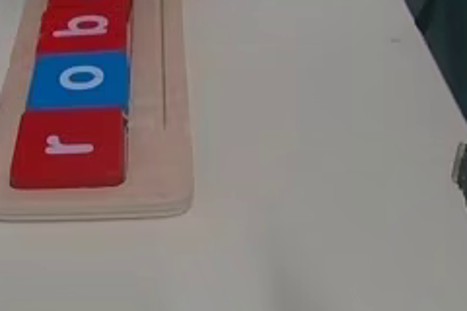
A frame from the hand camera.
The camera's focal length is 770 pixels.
Q: Would the red block at (67, 148) make it through a 3 inches-wide passage?
a. Yes b. No
A: a.
Q: What distance is the red block at (67, 148) from the camera at?
a. 15.8 inches b. 47.5 inches c. 9.1 inches d. 27.4 inches
A: c.
Q: How far is the red block at (67, 148) away from the blue block at (71, 80)?
a. 0.6 inches b. 1.4 inches c. 0.9 inches
A: b.
